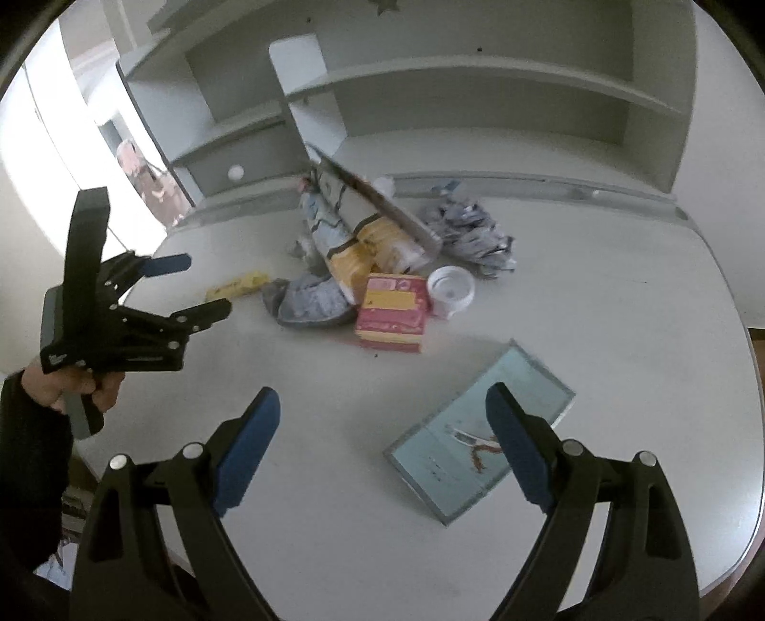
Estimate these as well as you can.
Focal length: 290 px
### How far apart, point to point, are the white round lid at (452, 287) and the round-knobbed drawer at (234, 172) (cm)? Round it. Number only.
37

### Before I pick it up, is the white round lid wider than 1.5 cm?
Yes.

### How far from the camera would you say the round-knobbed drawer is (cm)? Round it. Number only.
36

